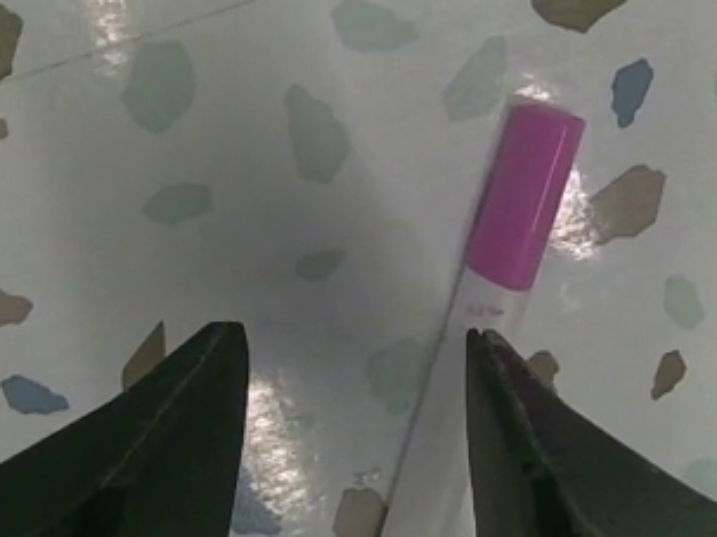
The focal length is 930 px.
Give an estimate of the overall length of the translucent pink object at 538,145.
Approx. 32mm.
